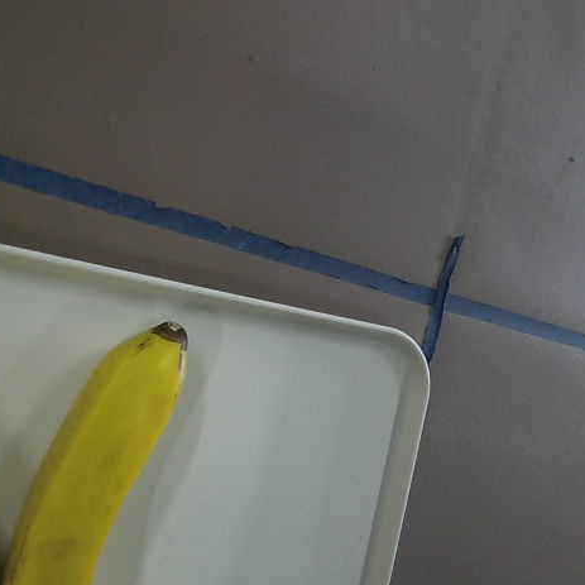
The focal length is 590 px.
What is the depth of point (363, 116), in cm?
30.2
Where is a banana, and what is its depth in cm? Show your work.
Pixel: (105, 439)
Opposite edges: (49, 447), (132, 484)
Span in pixels = sqrt((132 - 49)^2 + (484 - 447)^2) = 91 px
Real span: about 3.5 cm
Depth = focal length * real span / span in pixels = 590 * 3.5 / 91 = 22.7 cm
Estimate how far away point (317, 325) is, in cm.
29.7
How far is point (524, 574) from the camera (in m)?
0.40
